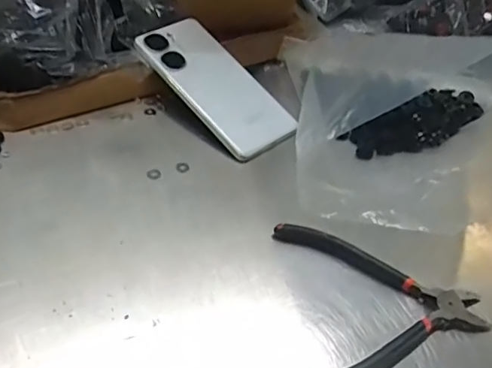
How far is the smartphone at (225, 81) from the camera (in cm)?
47.1
